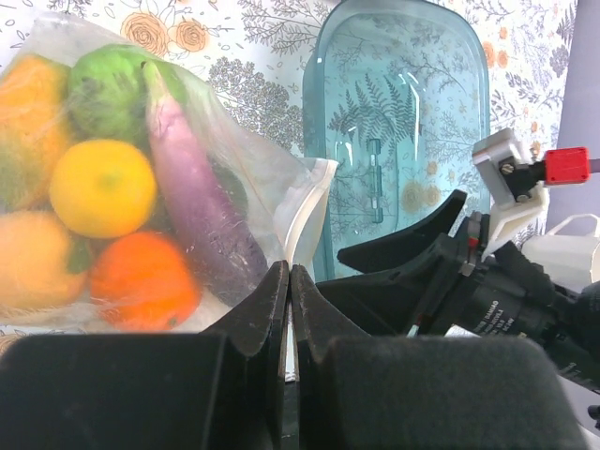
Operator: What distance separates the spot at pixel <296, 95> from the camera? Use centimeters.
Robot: 39.9 centimeters
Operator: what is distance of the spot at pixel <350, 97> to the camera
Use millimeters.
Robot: 434 millimeters
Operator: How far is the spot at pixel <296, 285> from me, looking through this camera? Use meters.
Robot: 0.116 meters
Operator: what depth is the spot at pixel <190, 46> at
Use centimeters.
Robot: 33.9 centimeters
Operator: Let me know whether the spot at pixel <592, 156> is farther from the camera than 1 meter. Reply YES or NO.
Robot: NO
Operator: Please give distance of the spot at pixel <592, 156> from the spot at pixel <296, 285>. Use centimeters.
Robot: 80.1 centimeters
